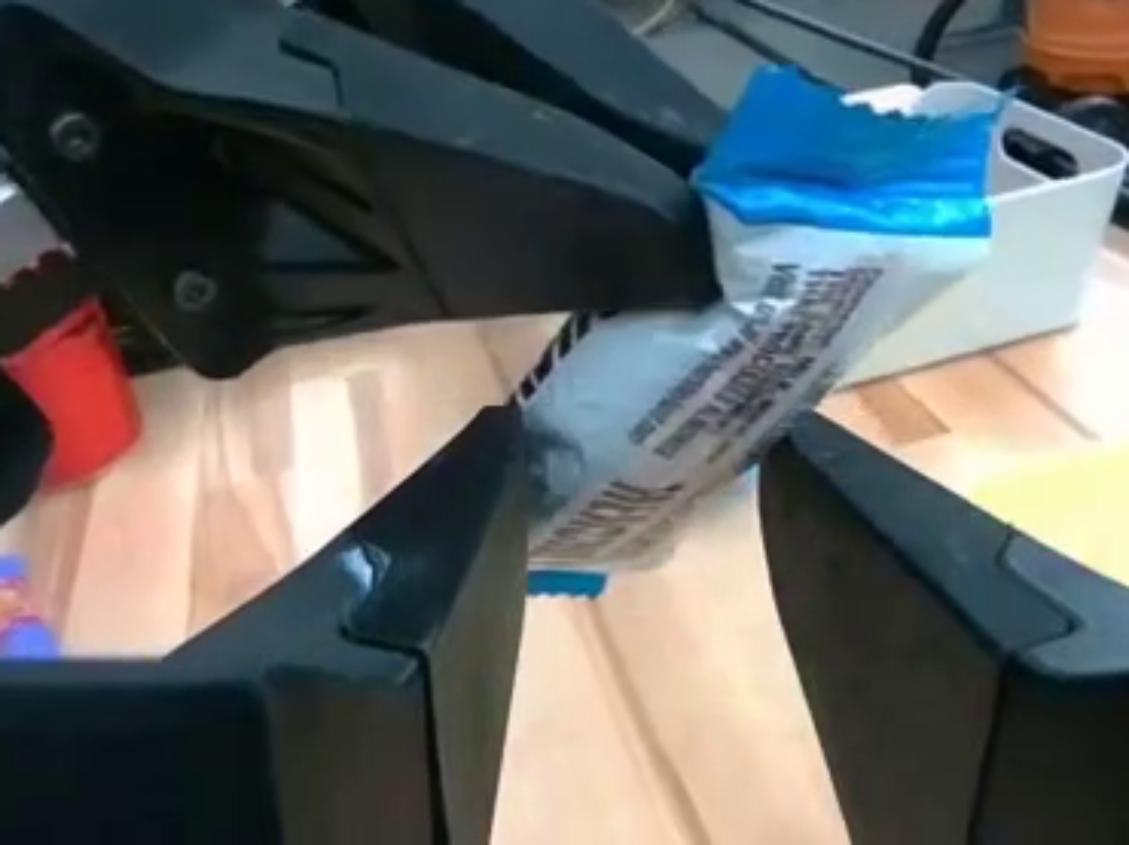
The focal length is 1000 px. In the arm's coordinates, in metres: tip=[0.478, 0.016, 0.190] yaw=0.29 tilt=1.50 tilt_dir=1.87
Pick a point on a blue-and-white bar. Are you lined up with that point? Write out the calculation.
Blue-and-white bar: at (776, 327)
Where the gripper would land if lowered straight down: (671, 461)
Error right in the picture ~ 0.010 m
Error up in the picture ~ -0.013 m (as if seen from straight overhead; perspective puts the point's pixel above the landing spot)
Picture right, in the arm's axes = (cos(yaw), sin(yaw)) = (cos(0.29), sin(0.29)) = (0.958, 0.286)
Picture up, in the arm's axes = (-sin(yaw), cos(yaw)) = (-0.286, 0.958)
Move = error right * picture right + error up * picture up = 0.010 * (0.958, 0.286) + (-0.013) * (-0.286, 0.958) = (0.013, -0.010) m
Goal = tip + move = (0.478, 0.016) + (0.013, -0.010) = (0.491, 0.006) m
Length of the move = sqrt(0.013**2 + (-0.010)**2) = 0.016 m
Lined up (within 0.02 m)? 0.016 < 0.02, so yes
